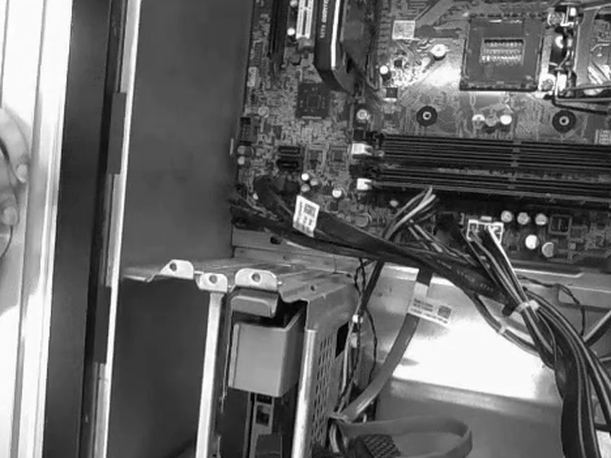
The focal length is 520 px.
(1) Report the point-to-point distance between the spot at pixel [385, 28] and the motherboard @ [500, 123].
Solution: 0.091m
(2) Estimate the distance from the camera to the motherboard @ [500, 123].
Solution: 0.304m
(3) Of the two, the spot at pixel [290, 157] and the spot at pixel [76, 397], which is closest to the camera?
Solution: the spot at pixel [76, 397]
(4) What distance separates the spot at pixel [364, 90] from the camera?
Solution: 0.328m
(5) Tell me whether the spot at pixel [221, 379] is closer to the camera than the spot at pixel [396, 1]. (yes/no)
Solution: yes
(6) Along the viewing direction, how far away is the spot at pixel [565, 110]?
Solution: 0.295m
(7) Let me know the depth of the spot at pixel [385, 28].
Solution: 0.326m
